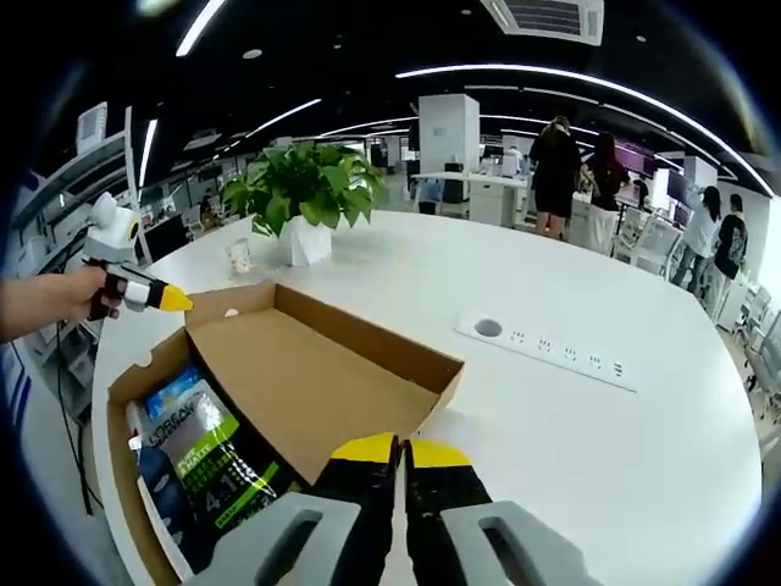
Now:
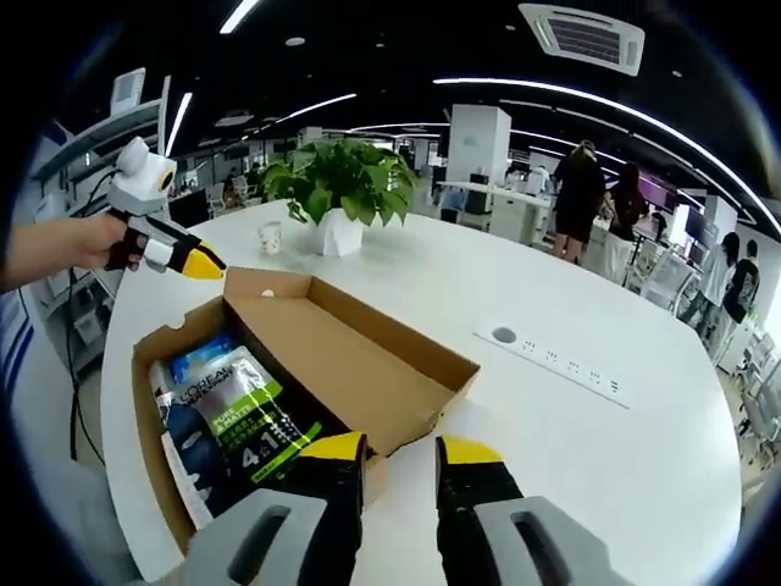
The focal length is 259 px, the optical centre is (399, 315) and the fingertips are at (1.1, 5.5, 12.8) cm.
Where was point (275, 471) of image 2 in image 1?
[236, 516]
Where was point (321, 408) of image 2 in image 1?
[270, 448]
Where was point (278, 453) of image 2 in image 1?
[239, 496]
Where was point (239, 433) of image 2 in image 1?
[201, 476]
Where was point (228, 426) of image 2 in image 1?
[191, 469]
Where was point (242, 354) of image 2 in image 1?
[201, 388]
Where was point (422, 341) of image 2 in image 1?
[400, 342]
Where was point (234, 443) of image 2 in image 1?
[197, 486]
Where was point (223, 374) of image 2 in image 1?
[186, 411]
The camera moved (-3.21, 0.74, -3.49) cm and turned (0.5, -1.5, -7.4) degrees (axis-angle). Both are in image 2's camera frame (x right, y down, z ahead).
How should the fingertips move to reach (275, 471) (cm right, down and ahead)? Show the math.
In image 1: (236, 516)
Lens distortion: too large to triangulate
Depth ≈ 14.1 cm
Right of the camera ≈ -8.7 cm
Down from the camera ≈ 11.0 cm
Offset = (right, down, depth) − fingertips = (-8.7, 11.0, 14.1) − (1.1, 5.5, 12.8) = (-9.8, 5.5, 1.3) cm
Would the fingertips close on that exact spot? no
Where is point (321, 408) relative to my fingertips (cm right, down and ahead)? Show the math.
In image 1: (270, 448)
Lens distortion: too large to triangulate
Depth ≈ 17.5 cm
Right of the camera ≈ -5.7 cm
Down from the camera ≈ 6.8 cm
Offset = (right, down, depth) − fingertips = (-5.7, 6.8, 17.5) − (1.1, 5.5, 12.8) = (-6.8, 1.3, 4.7) cm
Would the fingertips close on that exact spot? no
